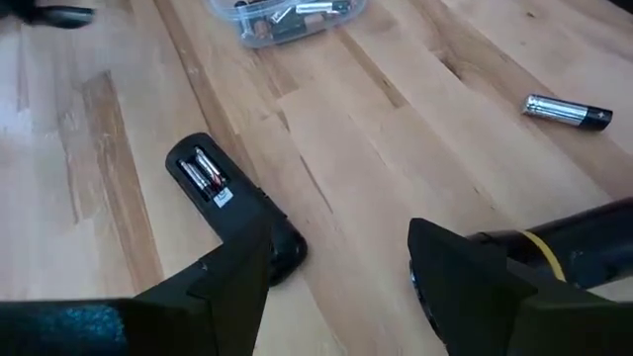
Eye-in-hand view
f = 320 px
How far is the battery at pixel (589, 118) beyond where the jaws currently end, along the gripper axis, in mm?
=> Something like 114 mm.
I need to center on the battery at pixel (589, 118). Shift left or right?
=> Right for the battery at pixel (589, 118).
